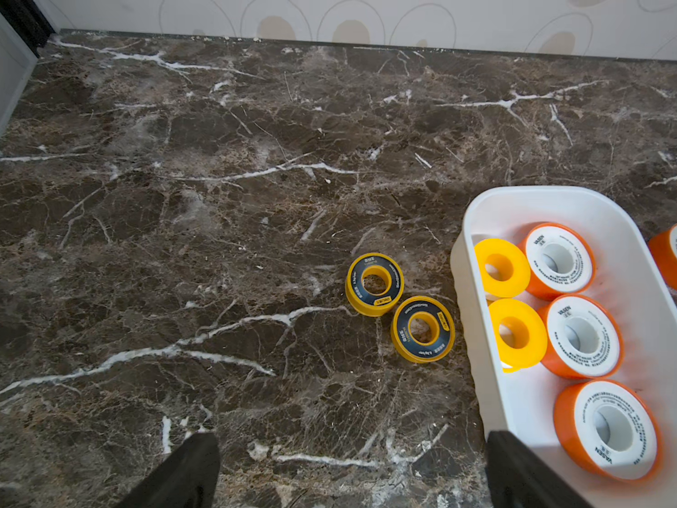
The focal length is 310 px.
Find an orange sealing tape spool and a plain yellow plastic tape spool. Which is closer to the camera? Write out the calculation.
Orange sealing tape spool: at (603, 422), depth ≈ 26.7 cm
Plain yellow plastic tape spool: at (497, 253), depth ≈ 29.8 cm
Comparison: 26.7 < 29.8
Closer to the camera: orange sealing tape spool
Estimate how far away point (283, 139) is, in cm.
36.7
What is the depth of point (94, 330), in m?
0.27
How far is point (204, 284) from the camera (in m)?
0.29
